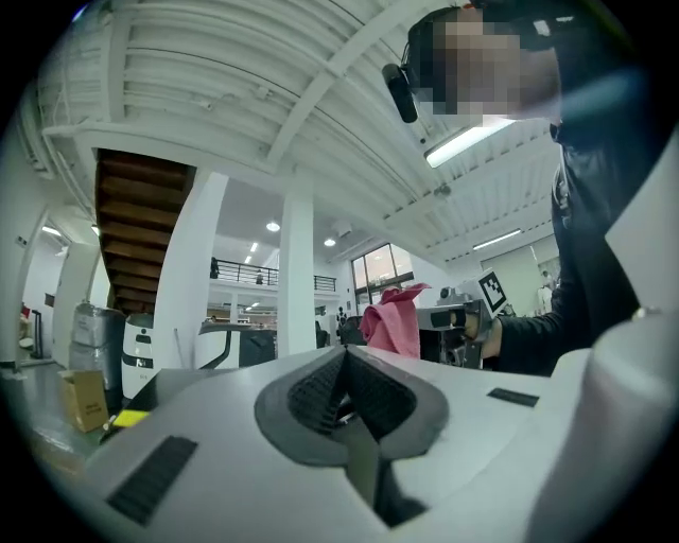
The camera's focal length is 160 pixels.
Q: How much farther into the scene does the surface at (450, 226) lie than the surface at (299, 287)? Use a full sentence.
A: The distance from the camera to the surface at (450, 226) exceeds that to the surface at (299, 287) by 1.7 m.
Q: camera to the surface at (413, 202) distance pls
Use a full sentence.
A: In camera coordinates, the surface at (413, 202) has a depth of 2.2 m.
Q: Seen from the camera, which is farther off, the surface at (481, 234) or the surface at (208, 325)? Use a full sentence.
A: Of the surface at (481, 234) and the surface at (208, 325), the one with the larger depth is the surface at (481, 234).
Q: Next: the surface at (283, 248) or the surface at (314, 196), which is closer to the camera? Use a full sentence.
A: In the depth comparison of the surface at (283, 248) and the surface at (314, 196), the closer one is the surface at (283, 248).
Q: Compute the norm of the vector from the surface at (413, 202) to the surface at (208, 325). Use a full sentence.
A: The segment joining the surface at (413, 202) and the surface at (208, 325) has a length of 2.9 m.
